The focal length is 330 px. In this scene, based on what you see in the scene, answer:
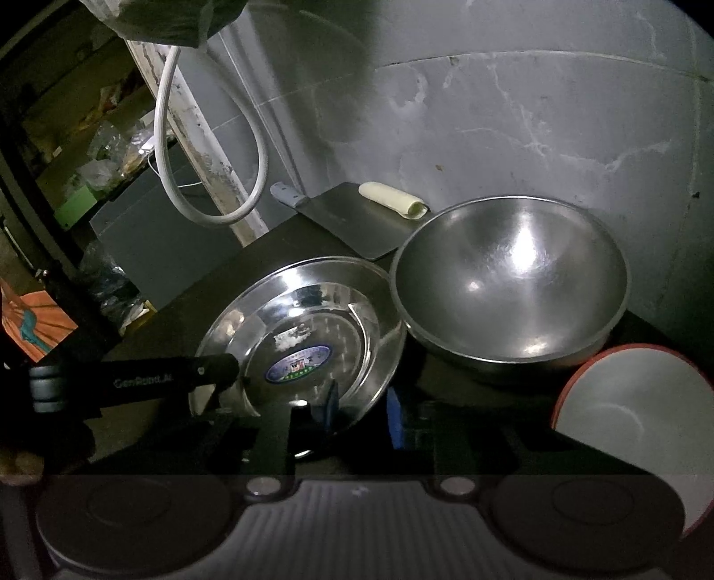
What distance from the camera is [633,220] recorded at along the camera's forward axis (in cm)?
12.7

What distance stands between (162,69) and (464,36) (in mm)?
558

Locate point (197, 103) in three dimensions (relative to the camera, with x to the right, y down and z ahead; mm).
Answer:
(-292, -364, 461)

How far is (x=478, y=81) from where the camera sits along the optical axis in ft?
0.519

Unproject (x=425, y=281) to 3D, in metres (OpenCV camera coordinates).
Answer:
(0.036, -0.014, 0.184)

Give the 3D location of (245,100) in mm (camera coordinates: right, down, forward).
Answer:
(-181, -323, 423)

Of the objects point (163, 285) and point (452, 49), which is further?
point (163, 285)

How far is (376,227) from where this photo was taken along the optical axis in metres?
0.291

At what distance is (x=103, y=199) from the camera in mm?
1253

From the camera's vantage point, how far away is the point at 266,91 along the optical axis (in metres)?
0.426

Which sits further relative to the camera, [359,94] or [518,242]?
[359,94]

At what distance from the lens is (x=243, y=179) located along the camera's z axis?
576 millimetres

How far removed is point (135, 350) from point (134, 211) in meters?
0.714

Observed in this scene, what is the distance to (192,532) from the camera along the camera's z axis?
38 mm

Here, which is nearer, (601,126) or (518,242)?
(601,126)

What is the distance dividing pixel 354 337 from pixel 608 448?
14.6 centimetres

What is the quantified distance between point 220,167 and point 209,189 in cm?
5.3

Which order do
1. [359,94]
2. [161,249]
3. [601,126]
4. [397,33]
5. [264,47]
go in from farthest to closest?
1. [161,249]
2. [264,47]
3. [359,94]
4. [397,33]
5. [601,126]

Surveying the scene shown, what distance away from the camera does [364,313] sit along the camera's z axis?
19.6cm

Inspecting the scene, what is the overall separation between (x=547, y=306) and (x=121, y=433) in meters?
0.339

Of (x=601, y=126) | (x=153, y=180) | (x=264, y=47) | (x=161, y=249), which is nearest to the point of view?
(x=601, y=126)

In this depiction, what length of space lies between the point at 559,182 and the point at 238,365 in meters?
0.235

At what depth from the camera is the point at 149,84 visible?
1.386 feet
